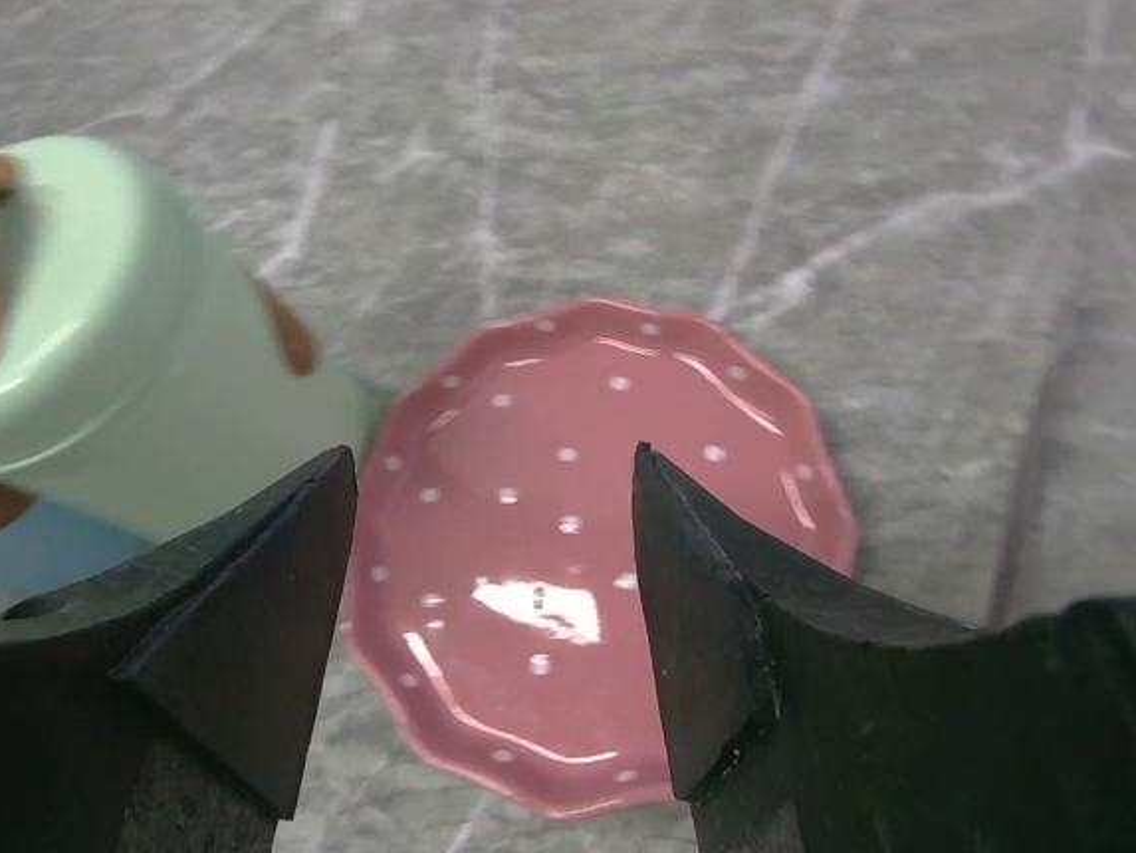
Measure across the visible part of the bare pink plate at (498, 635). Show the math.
Actual size ≈ 19.4 cm
Edge pixels: (416, 749), (736, 342)
Size in pixels = √((736 − 416)² + (749 − 342)²) = 518 px
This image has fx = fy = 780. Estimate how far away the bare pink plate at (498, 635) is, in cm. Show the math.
Distance = focal length × actual size / size in pixels = 780 × 19.4 / 518 = 29.2 cm
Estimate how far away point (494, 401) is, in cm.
34.4
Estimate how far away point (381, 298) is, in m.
0.400
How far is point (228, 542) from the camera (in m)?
0.097
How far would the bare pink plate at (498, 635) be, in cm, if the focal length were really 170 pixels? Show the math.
Distance = focal length × actual size / size in pixels = 170 × 19.4 / 518 = 6.4 cm
